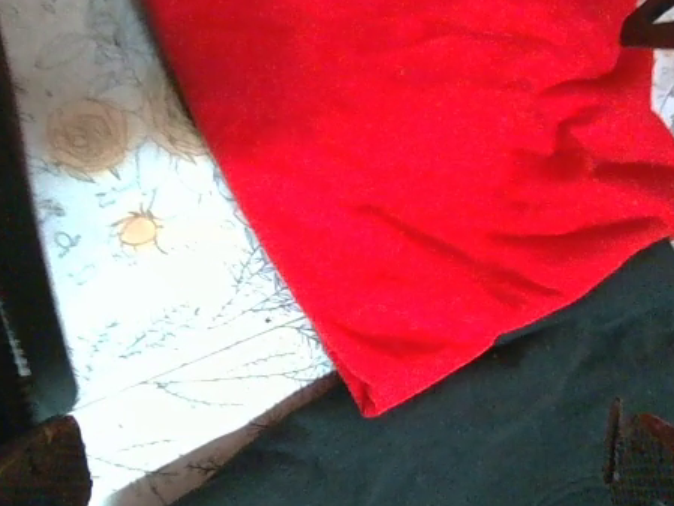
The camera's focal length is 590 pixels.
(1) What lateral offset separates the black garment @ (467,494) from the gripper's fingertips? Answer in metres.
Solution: 0.055 metres to the right, approximately.
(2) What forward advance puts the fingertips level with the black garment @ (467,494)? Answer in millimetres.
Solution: 115 millimetres forward.
